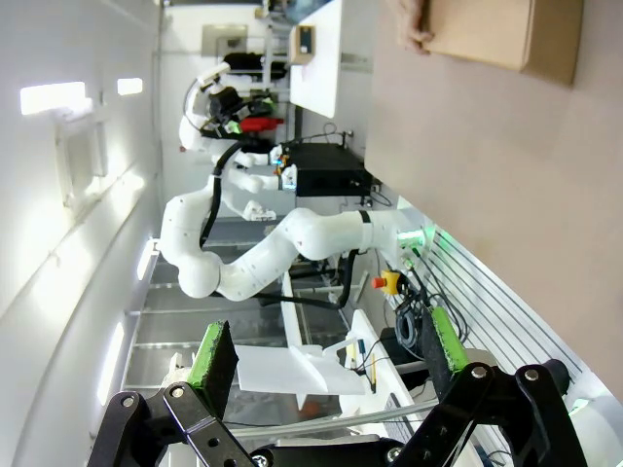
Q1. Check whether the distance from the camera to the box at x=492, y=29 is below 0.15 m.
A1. no

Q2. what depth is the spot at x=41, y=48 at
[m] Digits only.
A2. 1.92

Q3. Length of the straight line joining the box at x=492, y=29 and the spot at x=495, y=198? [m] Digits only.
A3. 0.28

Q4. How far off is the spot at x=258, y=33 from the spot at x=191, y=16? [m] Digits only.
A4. 1.18

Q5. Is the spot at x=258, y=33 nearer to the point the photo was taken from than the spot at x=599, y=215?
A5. no

